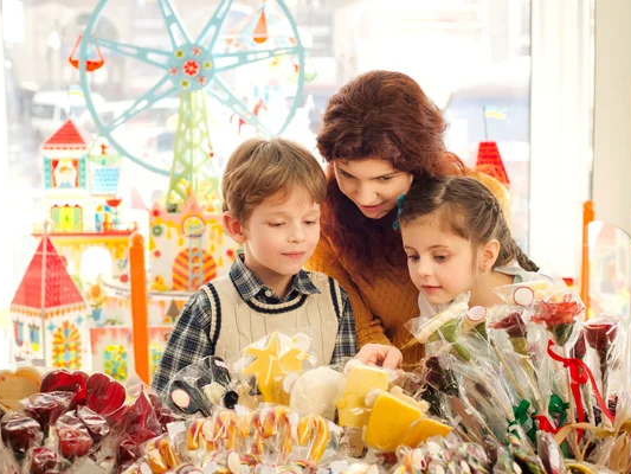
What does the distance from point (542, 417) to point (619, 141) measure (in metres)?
2.70

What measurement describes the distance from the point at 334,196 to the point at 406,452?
3.25ft

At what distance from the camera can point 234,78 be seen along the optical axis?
11.4ft

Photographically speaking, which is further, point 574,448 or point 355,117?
point 355,117

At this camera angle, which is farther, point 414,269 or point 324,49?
point 324,49

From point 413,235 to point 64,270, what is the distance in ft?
5.41

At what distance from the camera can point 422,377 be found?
3.68 feet

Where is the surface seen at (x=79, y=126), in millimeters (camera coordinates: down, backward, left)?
(-499, -3511, 1061)

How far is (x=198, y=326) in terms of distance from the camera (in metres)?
1.54

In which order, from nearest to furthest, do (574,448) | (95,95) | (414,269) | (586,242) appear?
(574,448) → (414,269) → (586,242) → (95,95)

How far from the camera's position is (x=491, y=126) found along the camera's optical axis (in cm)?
360

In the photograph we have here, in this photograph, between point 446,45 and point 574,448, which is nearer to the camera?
point 574,448

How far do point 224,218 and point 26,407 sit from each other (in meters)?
0.69

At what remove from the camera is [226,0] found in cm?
301

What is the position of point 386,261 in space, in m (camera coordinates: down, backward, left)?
(0.06, -1.86, -0.17)

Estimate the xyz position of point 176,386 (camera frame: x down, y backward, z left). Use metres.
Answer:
(0.21, -1.11, 0.20)

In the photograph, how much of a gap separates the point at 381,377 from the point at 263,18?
7.91ft

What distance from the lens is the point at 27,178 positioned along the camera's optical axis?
3540 millimetres

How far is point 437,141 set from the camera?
1687mm

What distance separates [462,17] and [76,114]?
1802 mm

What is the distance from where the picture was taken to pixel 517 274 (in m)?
1.60

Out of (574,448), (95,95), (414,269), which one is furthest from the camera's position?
(95,95)

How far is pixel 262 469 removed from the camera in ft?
2.95
